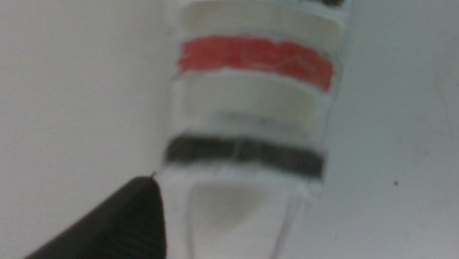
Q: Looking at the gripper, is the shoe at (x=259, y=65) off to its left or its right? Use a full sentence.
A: Aligning the TCP with the shoe at (x=259, y=65) requires a shift to the left.
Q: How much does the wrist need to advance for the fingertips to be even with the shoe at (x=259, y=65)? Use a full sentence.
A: Ignoring sideways offset, the shoe at (x=259, y=65) is ahead of the fingertips along the gripper's pointing direction by 1.6 inches.
